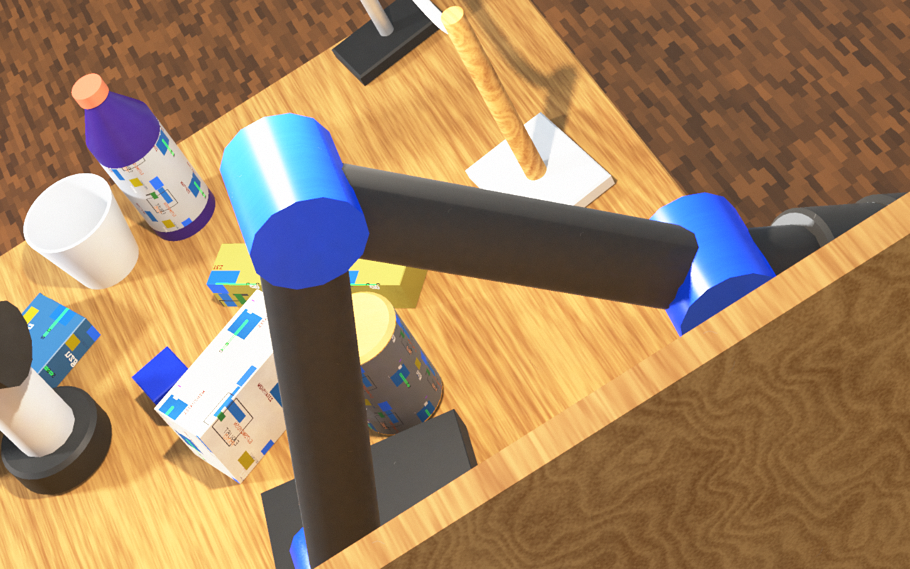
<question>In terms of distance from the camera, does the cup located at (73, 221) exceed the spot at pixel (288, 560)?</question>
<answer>Yes.</answer>
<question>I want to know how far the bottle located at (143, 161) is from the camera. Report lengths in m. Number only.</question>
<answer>1.79</answer>
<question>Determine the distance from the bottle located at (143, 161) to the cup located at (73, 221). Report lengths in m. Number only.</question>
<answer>0.14</answer>
